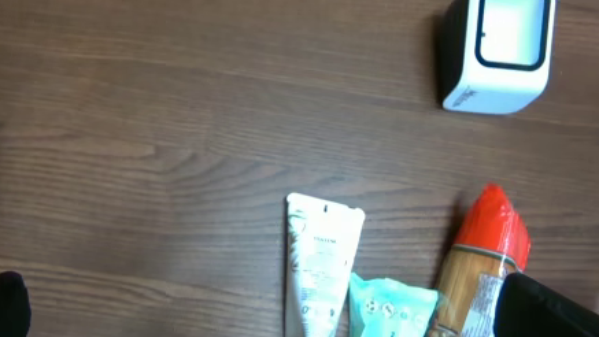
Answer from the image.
[INFO] gripper tip distance to the white printed tube: 328 mm
